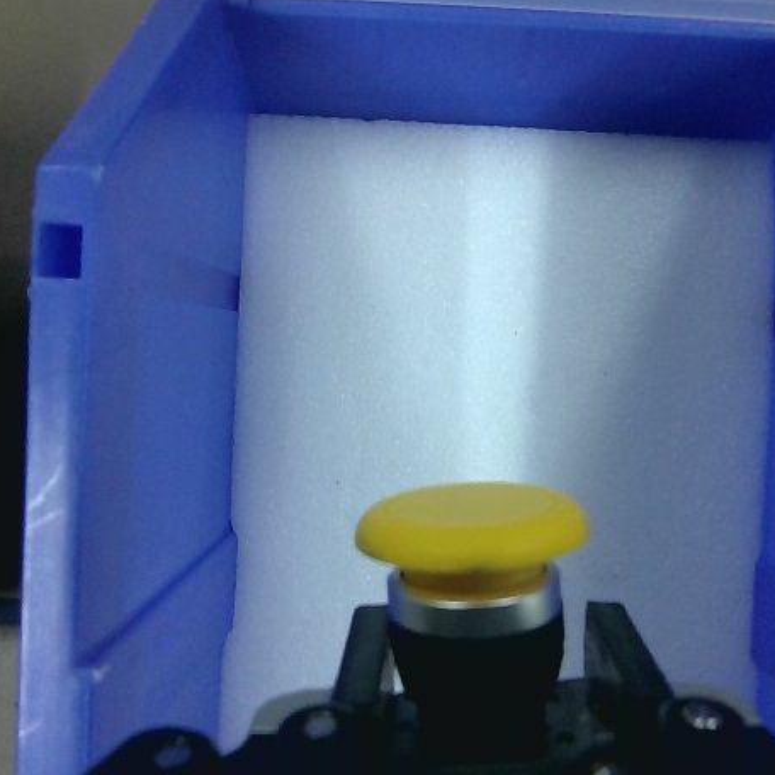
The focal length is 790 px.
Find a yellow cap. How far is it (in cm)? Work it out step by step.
Pixel: (473, 541)
Opposite edges: (357, 540), (583, 540)
Apparent size = 583 - 357 = 226 px
Actual size: about 4.1 cm
Depth = focal length * actual size / apparent size = 790 * 4.1 / 226 = 14.3 cm
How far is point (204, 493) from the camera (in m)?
0.228
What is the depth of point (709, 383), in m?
0.257
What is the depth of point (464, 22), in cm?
22.1
